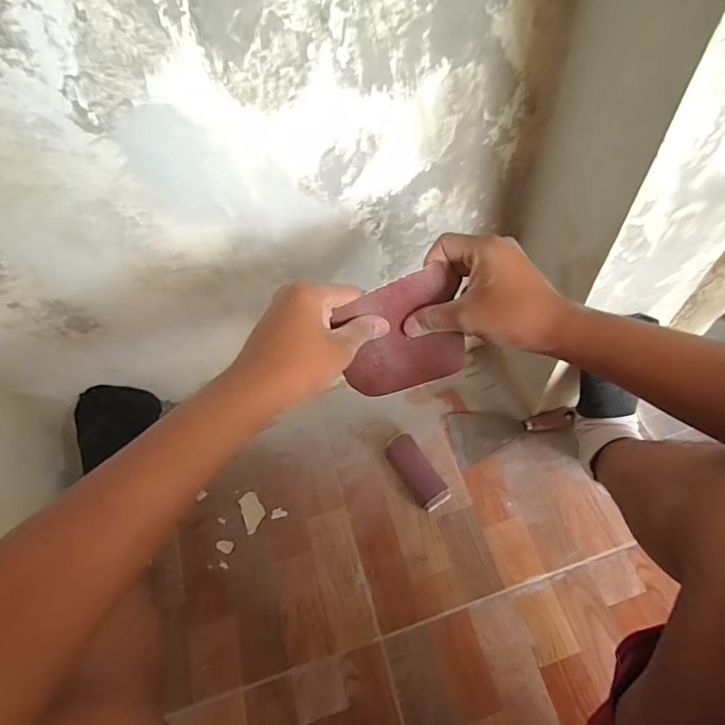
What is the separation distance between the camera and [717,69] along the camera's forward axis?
278 mm

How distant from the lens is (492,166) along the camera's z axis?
0.48 metres

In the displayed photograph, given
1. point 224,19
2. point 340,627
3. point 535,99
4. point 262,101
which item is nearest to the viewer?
point 224,19

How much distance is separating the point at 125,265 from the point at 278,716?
527 millimetres

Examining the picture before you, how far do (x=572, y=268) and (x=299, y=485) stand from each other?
18.45 inches

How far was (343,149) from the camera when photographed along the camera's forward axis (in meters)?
0.43

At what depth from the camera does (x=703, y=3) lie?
10.31 inches

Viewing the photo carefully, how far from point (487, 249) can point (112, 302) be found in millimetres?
390

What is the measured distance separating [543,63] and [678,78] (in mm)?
147

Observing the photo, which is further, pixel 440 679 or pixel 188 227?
pixel 440 679

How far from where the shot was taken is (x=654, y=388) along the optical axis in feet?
0.94

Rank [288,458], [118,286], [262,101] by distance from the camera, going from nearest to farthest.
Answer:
[262,101] → [118,286] → [288,458]

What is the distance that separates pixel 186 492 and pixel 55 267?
30.8 centimetres

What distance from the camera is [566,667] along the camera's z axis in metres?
0.51

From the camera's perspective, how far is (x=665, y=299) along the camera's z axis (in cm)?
50.4

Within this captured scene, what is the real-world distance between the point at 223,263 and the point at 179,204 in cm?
7.5

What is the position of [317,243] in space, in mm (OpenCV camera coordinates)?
(-43, -123, 507)

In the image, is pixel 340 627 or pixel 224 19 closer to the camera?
pixel 224 19

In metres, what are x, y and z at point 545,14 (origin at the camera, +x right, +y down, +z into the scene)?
(0.150, -0.276, 0.373)

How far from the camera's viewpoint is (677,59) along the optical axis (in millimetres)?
287

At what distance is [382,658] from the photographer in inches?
21.42

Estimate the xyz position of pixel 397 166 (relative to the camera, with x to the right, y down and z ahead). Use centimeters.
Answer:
(3.7, -18.4, 45.3)

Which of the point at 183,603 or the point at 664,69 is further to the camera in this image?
the point at 183,603
